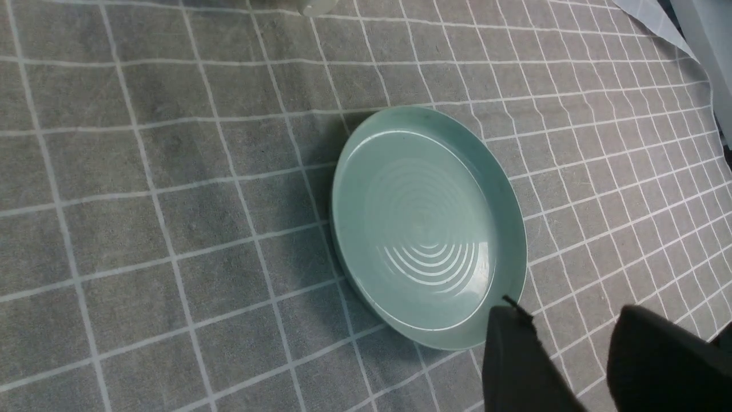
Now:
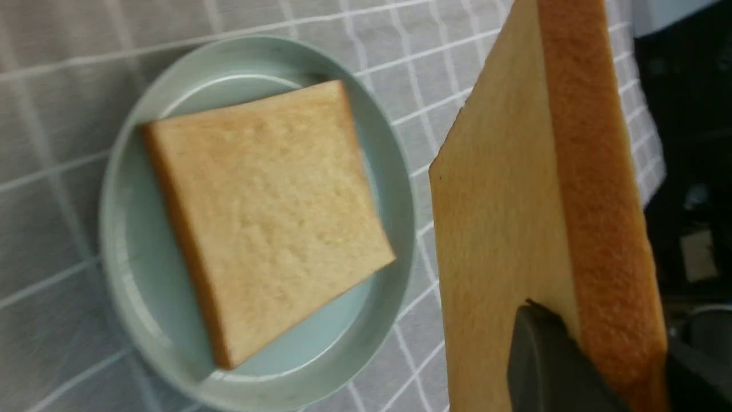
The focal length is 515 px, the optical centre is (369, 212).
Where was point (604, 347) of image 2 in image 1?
on the gripper
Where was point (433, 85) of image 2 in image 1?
[537, 157]
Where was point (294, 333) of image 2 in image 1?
[431, 312]
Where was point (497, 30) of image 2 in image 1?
[590, 123]
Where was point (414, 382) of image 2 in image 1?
hidden
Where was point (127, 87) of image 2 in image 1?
[339, 132]
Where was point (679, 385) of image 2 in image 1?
on the gripper
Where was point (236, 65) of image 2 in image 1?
[401, 125]
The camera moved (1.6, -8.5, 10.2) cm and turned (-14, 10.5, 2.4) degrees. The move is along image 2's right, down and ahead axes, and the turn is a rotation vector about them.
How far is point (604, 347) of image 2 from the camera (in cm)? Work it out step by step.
Match in image 1: it moves with the camera, so can't triangulate
Depth by eye ≈ 9.7 cm
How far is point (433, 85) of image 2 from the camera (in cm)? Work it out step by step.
Match in image 1: (537, 157)
Lens distortion: small
With the camera's turn undone = (537, 157) rotated by (14, -10.5, -2.4) degrees = (439, 23)
Parallax in y = 23 - 85 = -62 px
Pixels from centre = 23 - 212 = -189 px
Depth = (focal length * move down - pixels from centre * move ahead) / parallax = (515 * (-8.5) - (-189) * 10.2) / (-62) = (-4377.5 - (-1927.8)) / (-62) = -2449.7 / (-62) = 39.5 cm
